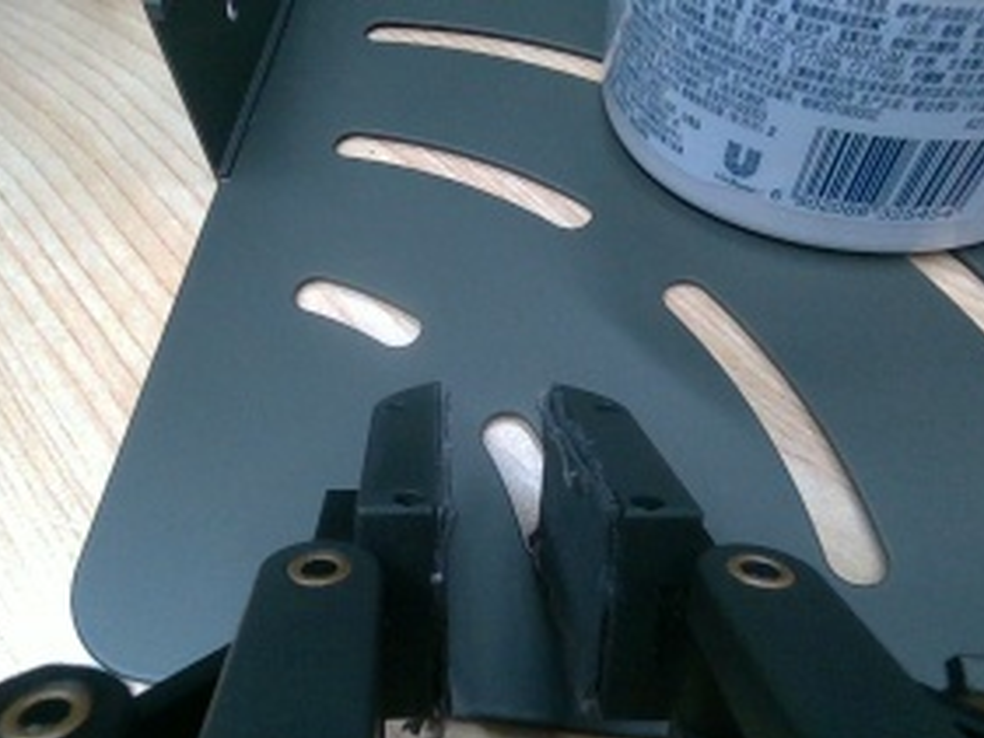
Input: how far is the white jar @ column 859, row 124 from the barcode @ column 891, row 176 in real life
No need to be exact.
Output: 1 cm
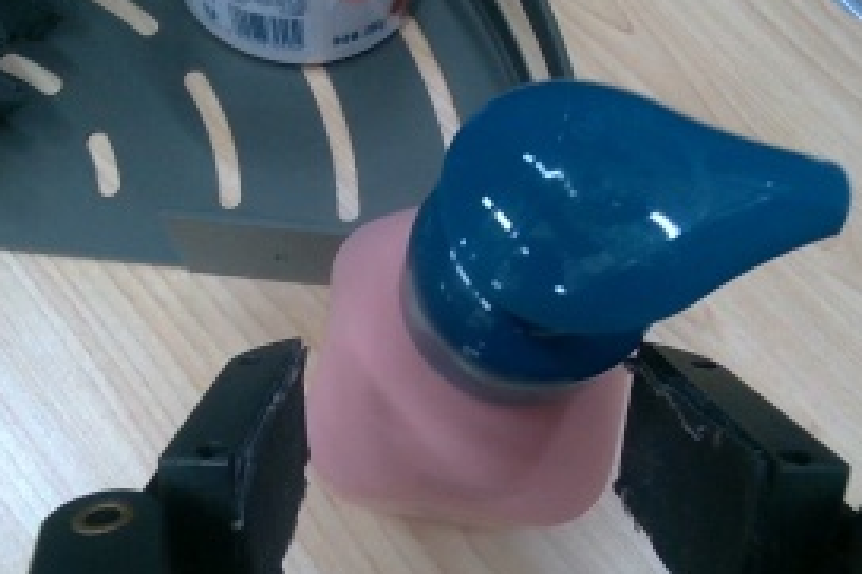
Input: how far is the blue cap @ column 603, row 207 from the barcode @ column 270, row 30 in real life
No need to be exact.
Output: 18 cm
